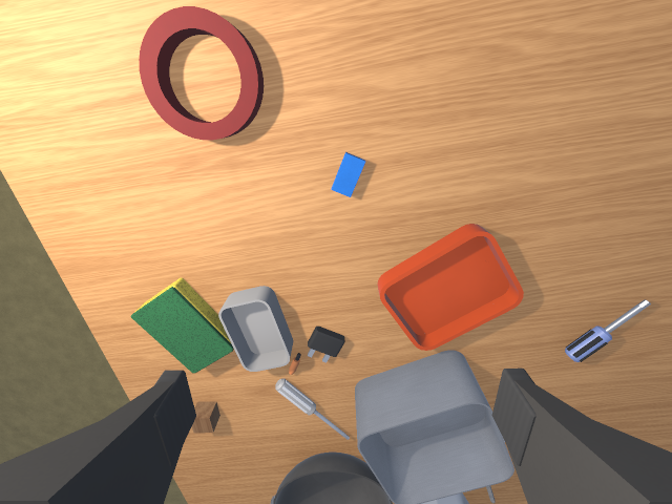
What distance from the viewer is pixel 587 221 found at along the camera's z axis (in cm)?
36.9

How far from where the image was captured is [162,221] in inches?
14.76

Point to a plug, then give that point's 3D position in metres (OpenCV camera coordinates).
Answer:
(326,342), at (-0.013, 0.119, 0.423)

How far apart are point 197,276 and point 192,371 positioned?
0.13 m

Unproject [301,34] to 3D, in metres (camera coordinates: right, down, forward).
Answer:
(-0.032, -0.202, 0.301)

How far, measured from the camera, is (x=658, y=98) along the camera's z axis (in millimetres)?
319

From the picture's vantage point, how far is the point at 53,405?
1.66 meters

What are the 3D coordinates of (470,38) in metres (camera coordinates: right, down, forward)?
(0.125, -0.198, 0.301)

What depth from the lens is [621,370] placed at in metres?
0.46

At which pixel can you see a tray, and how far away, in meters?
(450, 288), 0.402 meters

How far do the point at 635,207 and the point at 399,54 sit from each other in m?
0.31

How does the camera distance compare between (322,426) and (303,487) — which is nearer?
(322,426)

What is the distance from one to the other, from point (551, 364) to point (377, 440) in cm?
27.1

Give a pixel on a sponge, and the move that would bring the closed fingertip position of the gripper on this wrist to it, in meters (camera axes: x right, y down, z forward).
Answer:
[185,326], offset (-0.187, 0.045, 0.291)

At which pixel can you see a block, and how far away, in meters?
[348, 174], 0.339 meters

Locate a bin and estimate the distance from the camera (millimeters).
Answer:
(432, 442), 501 millimeters

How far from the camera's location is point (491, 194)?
35.9cm

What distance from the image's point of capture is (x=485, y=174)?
1.148 feet

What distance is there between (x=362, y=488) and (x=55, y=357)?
66.54 inches

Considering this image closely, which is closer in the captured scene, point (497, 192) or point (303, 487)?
point (497, 192)

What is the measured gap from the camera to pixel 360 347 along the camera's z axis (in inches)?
17.47

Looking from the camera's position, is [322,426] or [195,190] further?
[322,426]
